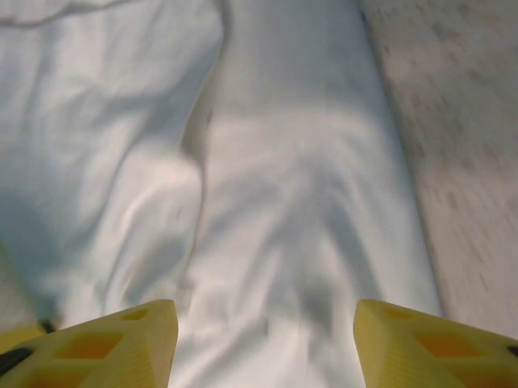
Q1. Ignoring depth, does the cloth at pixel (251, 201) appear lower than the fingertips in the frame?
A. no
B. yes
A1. A

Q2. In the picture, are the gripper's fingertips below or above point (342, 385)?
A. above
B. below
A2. A

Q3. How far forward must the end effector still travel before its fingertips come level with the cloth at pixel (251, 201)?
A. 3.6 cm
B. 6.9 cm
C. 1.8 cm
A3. B

